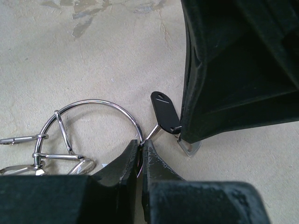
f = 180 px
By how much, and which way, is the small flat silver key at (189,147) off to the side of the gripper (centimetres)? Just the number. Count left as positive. -4.0
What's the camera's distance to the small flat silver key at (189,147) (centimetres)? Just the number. 15.5
